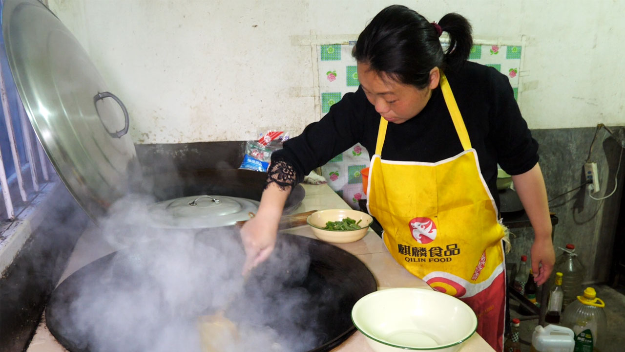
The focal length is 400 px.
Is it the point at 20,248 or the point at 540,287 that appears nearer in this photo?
the point at 20,248

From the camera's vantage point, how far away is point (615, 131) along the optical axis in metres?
3.07

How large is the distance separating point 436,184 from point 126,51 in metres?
1.80

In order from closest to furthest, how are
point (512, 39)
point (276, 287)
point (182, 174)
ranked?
point (276, 287)
point (182, 174)
point (512, 39)

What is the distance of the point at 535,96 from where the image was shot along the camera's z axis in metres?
2.86

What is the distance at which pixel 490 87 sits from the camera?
1401 mm

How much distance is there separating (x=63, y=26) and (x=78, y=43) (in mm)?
134

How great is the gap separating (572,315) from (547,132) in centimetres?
129

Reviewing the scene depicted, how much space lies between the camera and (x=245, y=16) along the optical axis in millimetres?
2305

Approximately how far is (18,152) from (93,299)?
0.63 meters

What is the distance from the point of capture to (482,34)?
2.64 m

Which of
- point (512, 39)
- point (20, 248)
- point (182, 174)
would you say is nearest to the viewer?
point (20, 248)

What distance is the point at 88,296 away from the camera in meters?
1.12

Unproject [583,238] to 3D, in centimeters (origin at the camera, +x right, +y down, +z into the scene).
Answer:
(218, 50, 326)

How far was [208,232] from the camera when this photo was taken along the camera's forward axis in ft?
4.50

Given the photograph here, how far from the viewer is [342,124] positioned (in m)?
1.51

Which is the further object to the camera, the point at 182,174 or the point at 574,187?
the point at 574,187

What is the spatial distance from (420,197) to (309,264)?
463 mm

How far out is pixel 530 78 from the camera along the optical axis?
2811 millimetres

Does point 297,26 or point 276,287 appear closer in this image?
point 276,287

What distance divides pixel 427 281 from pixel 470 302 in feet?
0.61

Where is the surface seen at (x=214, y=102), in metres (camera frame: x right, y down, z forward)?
(-0.58, -0.43, 2.38)

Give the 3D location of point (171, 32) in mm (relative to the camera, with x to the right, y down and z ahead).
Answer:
(-782, -795, 2240)
